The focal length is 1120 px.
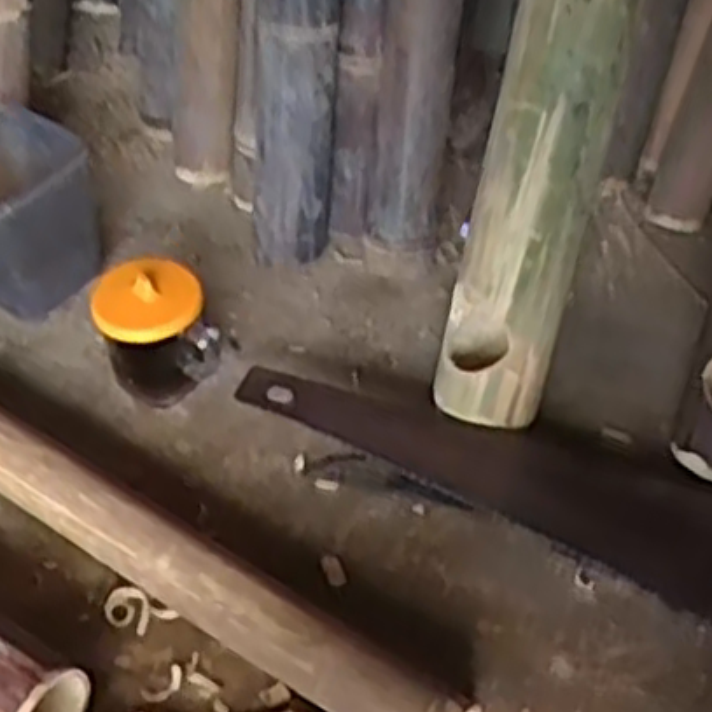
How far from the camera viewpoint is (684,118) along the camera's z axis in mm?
852

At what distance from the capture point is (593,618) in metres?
0.691

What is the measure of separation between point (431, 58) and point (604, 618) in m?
0.404

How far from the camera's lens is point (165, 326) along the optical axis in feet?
2.491

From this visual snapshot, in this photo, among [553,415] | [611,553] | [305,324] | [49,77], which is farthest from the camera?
[49,77]

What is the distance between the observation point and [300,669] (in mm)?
628

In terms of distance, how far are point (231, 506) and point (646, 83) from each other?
472 mm

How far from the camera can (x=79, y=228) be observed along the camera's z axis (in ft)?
2.880

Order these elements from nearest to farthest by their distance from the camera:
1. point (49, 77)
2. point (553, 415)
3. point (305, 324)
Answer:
point (553, 415) < point (305, 324) < point (49, 77)

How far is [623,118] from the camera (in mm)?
894

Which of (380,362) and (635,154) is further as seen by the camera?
(635,154)

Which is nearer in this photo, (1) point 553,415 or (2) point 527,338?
(2) point 527,338

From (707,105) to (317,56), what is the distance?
0.293 metres

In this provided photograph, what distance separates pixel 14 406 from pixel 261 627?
30.4 cm

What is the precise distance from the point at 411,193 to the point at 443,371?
0.161 meters

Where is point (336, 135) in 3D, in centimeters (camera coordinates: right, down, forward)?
(-1.5, -17.2, 87.5)

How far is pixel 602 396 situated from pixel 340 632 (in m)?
0.287

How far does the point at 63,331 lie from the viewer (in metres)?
0.876

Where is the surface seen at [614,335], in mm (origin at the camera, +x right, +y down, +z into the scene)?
(193, -16, 844)

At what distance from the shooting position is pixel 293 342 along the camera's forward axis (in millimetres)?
859

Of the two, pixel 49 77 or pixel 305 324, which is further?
pixel 49 77

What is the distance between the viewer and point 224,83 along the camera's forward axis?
0.922 m

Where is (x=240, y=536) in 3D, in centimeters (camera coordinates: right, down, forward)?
(-7.8, 12.2, 75.1)
